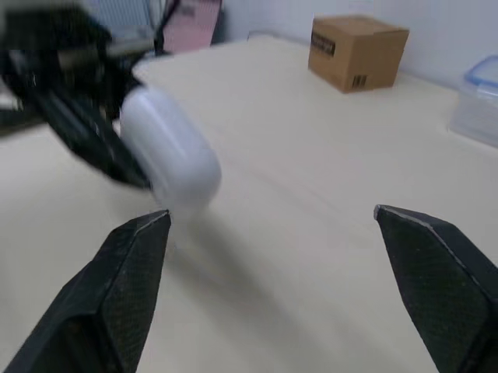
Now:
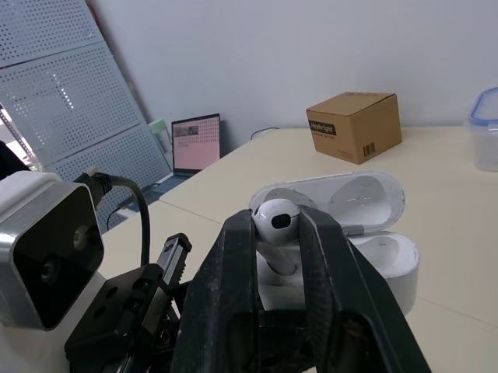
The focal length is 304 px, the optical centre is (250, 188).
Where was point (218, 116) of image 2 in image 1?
[220, 2]
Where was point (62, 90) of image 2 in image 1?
out of view
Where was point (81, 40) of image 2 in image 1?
out of view
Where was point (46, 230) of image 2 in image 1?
on the gripper
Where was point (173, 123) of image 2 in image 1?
out of view
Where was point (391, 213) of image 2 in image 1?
moved
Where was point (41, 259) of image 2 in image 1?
on the gripper
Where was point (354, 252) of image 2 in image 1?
on the gripper
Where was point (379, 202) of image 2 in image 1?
moved
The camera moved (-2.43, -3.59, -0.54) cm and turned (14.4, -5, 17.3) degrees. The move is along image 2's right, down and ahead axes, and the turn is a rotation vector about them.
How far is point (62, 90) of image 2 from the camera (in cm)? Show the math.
Match in image 1: out of view, so can't triangulate
Depth ≈ 100.4 cm
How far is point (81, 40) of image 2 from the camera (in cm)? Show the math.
Match in image 1: out of view, so can't triangulate
Depth ≈ 101.5 cm
